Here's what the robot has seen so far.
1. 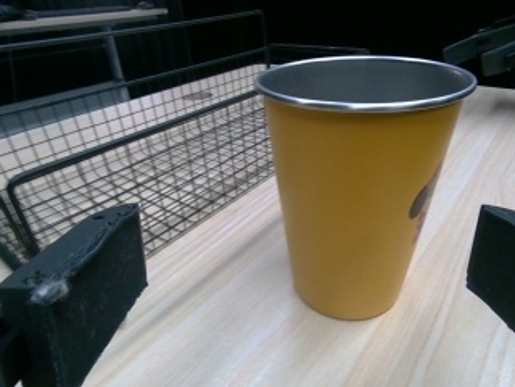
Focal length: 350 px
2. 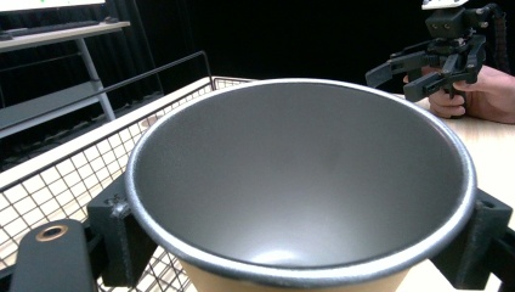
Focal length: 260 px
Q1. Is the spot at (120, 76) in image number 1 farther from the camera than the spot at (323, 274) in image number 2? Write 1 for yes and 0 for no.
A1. 1

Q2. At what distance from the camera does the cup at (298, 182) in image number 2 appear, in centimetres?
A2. 11.7

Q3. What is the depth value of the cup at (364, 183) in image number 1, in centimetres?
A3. 12.2

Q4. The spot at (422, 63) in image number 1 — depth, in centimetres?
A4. 15.9

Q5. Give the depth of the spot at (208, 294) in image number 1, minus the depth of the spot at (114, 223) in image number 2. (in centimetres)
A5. 13.4

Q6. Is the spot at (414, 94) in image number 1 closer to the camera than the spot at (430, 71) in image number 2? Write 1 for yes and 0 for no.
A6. 1

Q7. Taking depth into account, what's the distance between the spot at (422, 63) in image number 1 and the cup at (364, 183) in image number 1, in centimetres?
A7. 7.8

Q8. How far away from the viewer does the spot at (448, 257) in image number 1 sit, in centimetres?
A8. 20.5

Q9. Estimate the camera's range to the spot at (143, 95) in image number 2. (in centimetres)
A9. 261.2

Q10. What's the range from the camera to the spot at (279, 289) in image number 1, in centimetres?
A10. 19.5

